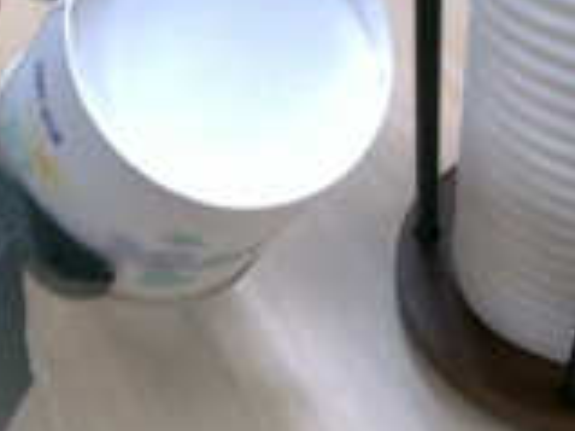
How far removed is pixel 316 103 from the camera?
4.98 inches

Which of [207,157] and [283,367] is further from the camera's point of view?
[283,367]

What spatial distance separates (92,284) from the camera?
0.513 ft

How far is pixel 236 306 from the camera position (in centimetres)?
24.0

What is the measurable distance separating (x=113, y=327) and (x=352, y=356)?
73mm

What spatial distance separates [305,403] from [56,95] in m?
0.123

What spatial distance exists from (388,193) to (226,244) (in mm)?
138

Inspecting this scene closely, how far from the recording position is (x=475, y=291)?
0.686ft

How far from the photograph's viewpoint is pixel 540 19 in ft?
0.473

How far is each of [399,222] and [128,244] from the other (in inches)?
5.20

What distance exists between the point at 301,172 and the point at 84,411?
12.9 centimetres

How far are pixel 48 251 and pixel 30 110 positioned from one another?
0.103ft

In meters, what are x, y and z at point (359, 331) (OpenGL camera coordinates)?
(0.020, -0.033, -0.228)

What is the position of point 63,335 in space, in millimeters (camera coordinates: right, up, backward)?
(-69, -37, -238)

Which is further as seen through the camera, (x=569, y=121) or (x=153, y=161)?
(x=569, y=121)

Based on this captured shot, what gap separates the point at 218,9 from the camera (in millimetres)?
123

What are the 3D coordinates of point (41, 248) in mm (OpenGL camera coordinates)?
(-49, -6, -154)

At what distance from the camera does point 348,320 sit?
231 mm

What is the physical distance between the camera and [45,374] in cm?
22.9

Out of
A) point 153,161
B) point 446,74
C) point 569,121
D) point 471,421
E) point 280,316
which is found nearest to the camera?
point 153,161

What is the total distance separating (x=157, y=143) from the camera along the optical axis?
11.6cm

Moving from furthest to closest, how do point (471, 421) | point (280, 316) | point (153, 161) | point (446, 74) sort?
point (446, 74), point (280, 316), point (471, 421), point (153, 161)

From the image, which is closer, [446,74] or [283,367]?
[283,367]
